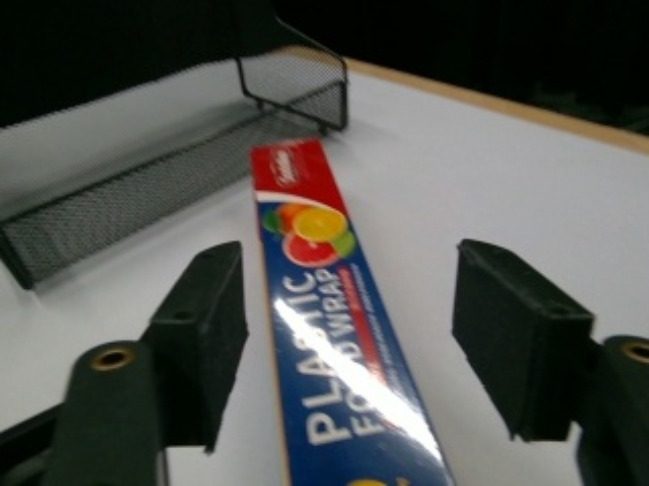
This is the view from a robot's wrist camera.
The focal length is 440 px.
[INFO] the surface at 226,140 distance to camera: 337 mm
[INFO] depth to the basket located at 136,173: 298 mm
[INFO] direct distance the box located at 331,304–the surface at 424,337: 77 mm
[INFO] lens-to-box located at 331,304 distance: 199 mm
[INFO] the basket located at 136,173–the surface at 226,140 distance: 72 mm
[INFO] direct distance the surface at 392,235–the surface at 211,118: 295 mm
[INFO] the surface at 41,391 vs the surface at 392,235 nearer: The surface at 41,391
